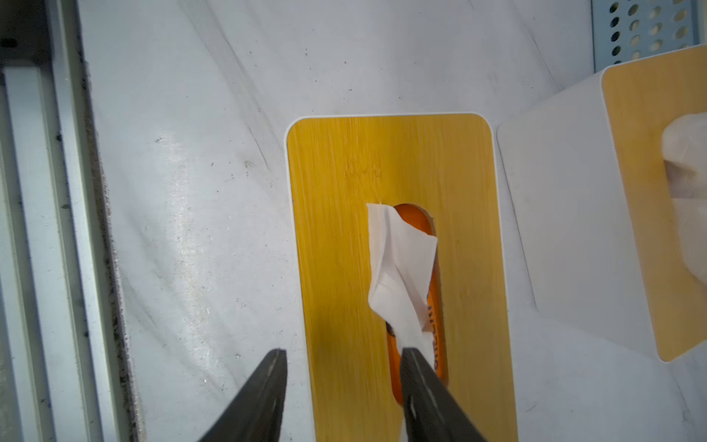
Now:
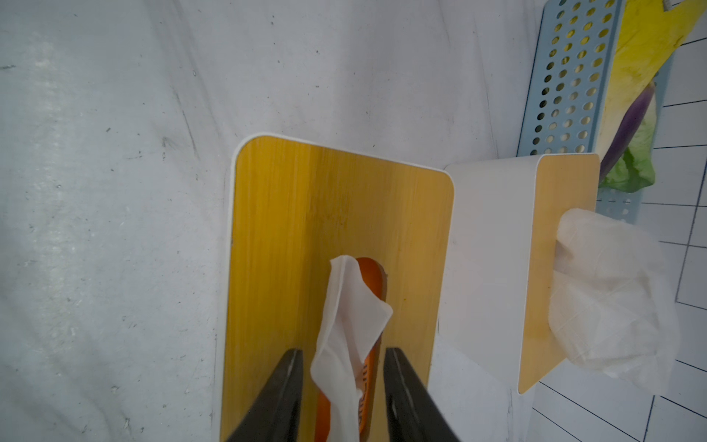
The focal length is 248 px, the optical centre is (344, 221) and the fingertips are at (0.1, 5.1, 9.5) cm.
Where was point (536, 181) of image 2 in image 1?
[605, 95]
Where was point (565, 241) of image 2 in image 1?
[678, 157]
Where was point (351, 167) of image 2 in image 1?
[376, 127]
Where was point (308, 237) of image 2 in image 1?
[350, 190]
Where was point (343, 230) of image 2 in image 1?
[379, 181]
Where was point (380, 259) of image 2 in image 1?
[422, 203]
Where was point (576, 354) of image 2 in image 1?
out of view
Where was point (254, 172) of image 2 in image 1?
[300, 146]
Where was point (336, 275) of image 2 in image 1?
[374, 216]
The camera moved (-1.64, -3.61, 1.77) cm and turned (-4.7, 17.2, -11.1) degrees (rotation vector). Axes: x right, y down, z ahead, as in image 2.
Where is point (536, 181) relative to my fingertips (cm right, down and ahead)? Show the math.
Same point in image 1: (605, 95)
Lens distortion: small, but non-square pixels can throw off triangulation
Estimated depth ~ 20.2 cm
Right of the camera ~ 15.8 cm
Down from the camera ~ -3.1 cm
Offset = (right, down, depth) - fingertips = (15.8, -3.1, 20.2) - (0.1, 5.1, 9.5) = (15.7, -8.2, 10.7) cm
Between the fingers? no
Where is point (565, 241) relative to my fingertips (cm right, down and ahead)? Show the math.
Same point in image 1: (678, 157)
Lens distortion: small, but non-square pixels can throw off triangulation
Estimated depth ~ 22.4 cm
Right of the camera ~ 20.2 cm
Down from the camera ~ 1.7 cm
Offset = (right, down, depth) - fingertips = (20.2, 1.7, 22.4) - (0.1, 5.1, 9.5) = (20.1, -3.4, 12.9) cm
Between the fingers? no
